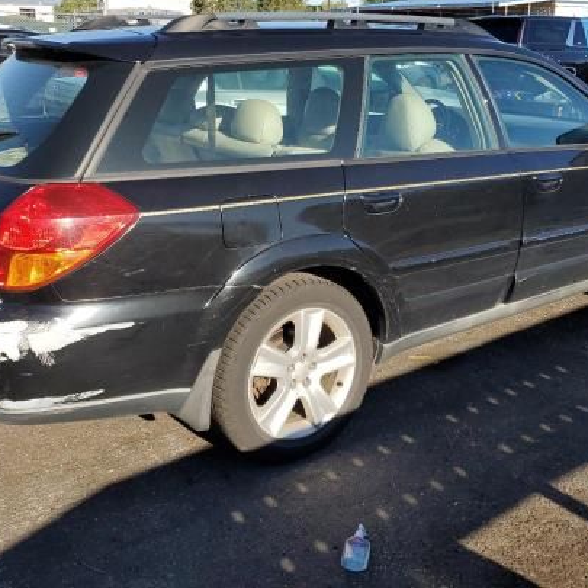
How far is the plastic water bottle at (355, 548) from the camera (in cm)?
263.3
